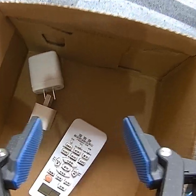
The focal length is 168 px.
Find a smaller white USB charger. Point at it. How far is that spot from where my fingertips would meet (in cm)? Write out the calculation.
Where the fingertips would meet: pixel (85, 122), depth ≈ 12.9 cm
Smaller white USB charger: pixel (46, 114), depth ≈ 20.2 cm
Ahead = object depth - fingertip depth = 20.2 - 12.9 = 7.3 cm
Right of the fingertips ≈ -4.8 cm
Down from the fingertips ≈ 1.2 cm
Straight-line distance = √(ahead² + right² + down²) = √(7.3² + (-4.8)² + 1.2²) = 8.8 cm
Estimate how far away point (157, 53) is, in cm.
16.6
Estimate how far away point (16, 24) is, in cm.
18.4
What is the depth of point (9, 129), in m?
0.221
